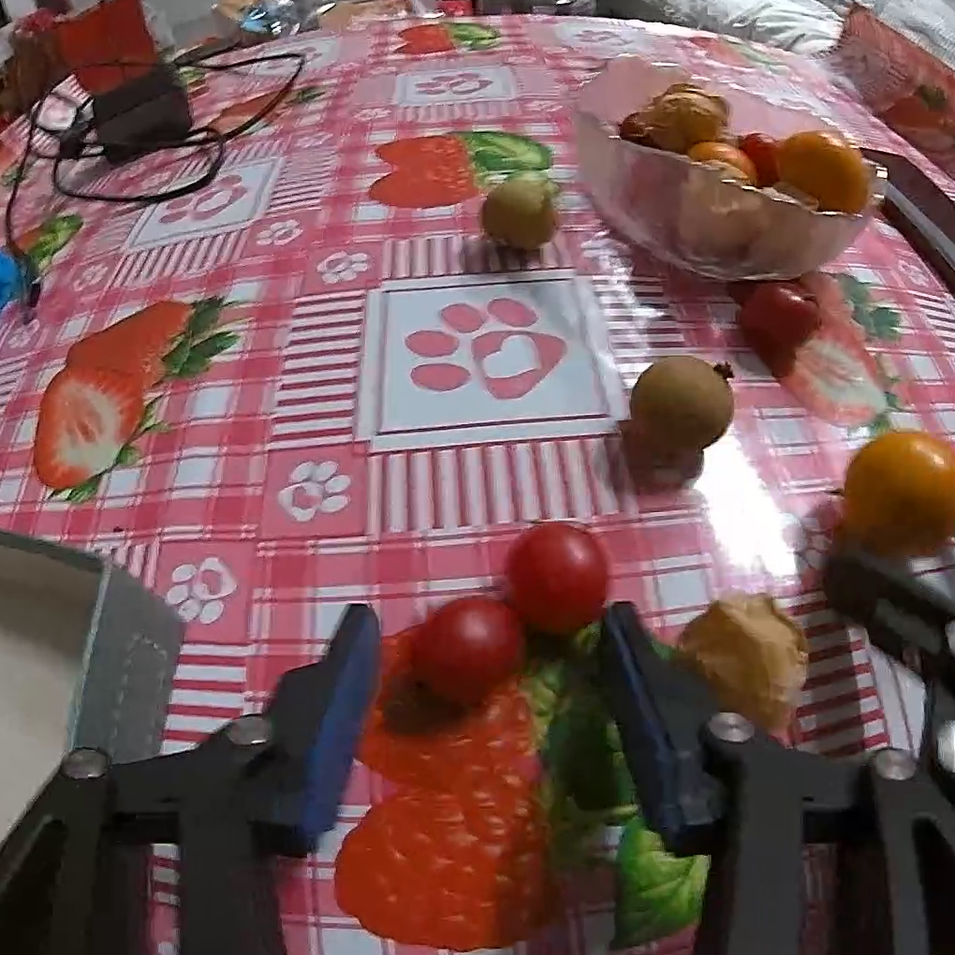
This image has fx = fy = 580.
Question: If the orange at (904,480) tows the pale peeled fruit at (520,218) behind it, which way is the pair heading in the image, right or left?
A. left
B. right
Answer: B

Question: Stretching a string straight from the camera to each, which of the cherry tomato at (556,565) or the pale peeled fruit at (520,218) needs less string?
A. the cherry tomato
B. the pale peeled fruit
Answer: A

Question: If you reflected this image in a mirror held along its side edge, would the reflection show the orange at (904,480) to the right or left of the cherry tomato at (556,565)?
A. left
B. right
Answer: A

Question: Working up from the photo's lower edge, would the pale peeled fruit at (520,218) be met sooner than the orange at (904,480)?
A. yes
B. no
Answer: B

